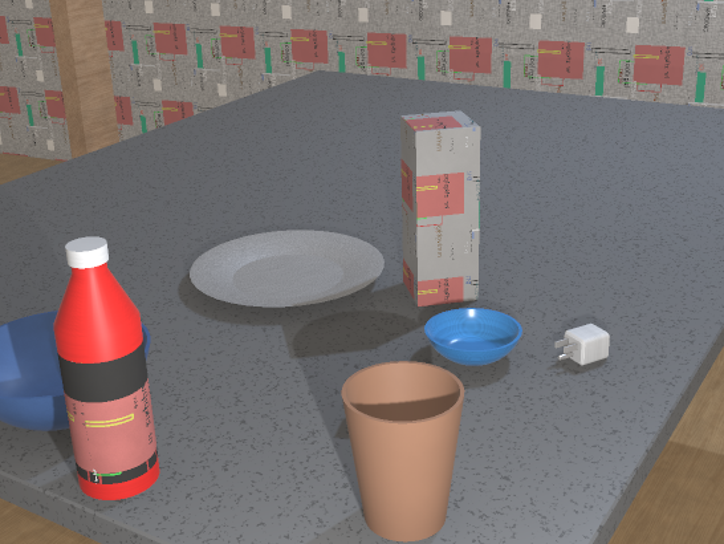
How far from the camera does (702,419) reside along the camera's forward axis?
2377 millimetres

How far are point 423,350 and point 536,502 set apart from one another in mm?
256

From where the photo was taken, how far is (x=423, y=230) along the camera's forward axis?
1050 millimetres

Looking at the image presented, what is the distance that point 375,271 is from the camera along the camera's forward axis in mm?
1136

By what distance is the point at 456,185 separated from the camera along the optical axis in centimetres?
103.7

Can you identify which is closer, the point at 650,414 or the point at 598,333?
the point at 650,414

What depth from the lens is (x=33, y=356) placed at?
951mm

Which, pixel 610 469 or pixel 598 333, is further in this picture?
pixel 598 333

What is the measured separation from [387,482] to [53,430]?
0.33 metres

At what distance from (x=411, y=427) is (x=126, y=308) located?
233mm

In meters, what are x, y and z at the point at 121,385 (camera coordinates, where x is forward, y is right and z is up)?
(0.748, -0.181, -0.085)

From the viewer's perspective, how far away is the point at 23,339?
95.0 cm

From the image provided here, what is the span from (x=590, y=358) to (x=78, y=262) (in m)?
0.49

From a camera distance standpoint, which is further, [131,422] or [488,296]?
[488,296]

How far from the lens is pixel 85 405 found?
74.9cm

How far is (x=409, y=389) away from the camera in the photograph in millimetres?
755

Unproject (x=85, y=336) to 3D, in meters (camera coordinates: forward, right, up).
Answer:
(0.725, -0.202, -0.047)
